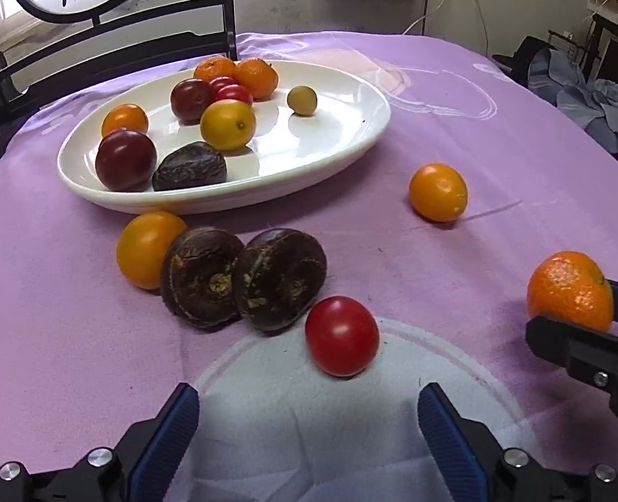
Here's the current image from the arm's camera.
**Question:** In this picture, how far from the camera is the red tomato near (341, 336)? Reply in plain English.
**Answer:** The distance between the lens and the red tomato near (341, 336) is 4.7 inches.

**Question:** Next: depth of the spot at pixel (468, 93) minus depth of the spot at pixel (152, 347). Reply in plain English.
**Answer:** The additional distance from the camera to the spot at pixel (468, 93), beyond the spot at pixel (152, 347), is 8.4 inches.

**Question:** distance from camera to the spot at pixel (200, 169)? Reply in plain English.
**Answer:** The distance from the camera to the spot at pixel (200, 169) is 6.9 inches.

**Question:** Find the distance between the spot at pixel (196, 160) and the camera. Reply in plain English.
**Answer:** The spot at pixel (196, 160) is at a depth of 7.1 inches.

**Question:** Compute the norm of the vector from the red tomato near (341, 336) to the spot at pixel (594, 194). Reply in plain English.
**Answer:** The straight-line distance between the red tomato near (341, 336) and the spot at pixel (594, 194) is 11.5 inches.

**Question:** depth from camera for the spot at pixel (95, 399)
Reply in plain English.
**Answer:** From the viewpoint of this photo, the spot at pixel (95, 399) is 4.6 inches away.

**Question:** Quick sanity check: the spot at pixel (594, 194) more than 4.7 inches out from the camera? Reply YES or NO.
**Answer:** YES.

